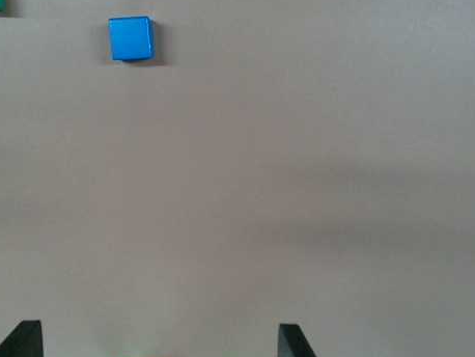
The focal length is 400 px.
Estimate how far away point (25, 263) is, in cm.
65.5
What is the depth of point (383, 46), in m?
0.538
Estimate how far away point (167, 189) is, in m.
0.610
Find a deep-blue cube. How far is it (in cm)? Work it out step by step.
Location: (132, 36)
Edge pixels: (130, 16), (133, 60)
Apparent size = √((133 - 130)² + (60 - 16)²) = 44 px
True size ≈ 5.2 cm
Distance = focal length · true size / apparent size = 400 · 5.2 / 44 = 47.3 cm
